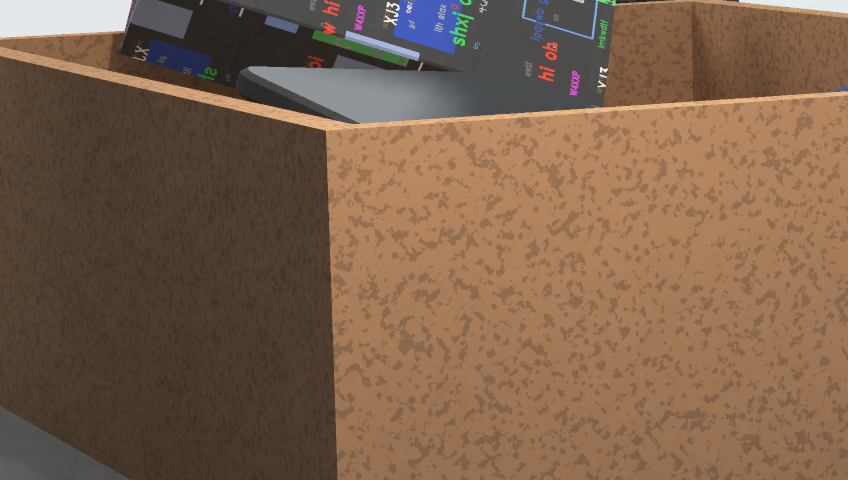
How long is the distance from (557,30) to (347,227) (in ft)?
1.274

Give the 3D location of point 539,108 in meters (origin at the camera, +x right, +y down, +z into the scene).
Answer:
(0.037, -0.042, 1.180)

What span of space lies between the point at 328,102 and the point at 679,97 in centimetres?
31.8

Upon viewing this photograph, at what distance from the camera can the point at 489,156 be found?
940 millimetres

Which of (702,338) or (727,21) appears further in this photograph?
(727,21)

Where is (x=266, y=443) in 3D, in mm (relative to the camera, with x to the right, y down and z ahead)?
(-42, 54, 985)

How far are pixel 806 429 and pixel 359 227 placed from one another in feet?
0.461

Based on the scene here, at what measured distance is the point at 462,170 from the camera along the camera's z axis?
3.076ft

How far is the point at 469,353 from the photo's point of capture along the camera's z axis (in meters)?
0.944

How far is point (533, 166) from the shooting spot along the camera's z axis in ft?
3.100

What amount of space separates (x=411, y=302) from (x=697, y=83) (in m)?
0.469

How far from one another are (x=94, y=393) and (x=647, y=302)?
240 mm

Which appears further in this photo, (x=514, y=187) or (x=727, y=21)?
(x=727, y=21)

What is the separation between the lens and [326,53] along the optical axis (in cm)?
127.6

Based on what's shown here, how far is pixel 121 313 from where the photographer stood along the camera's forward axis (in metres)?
1.103

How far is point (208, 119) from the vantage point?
1.011 metres

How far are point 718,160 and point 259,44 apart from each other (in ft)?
1.127

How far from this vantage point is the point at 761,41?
1334mm

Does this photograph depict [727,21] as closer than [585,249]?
No

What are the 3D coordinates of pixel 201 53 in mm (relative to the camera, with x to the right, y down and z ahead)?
(-78, -65, 1283)

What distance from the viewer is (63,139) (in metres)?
1.148
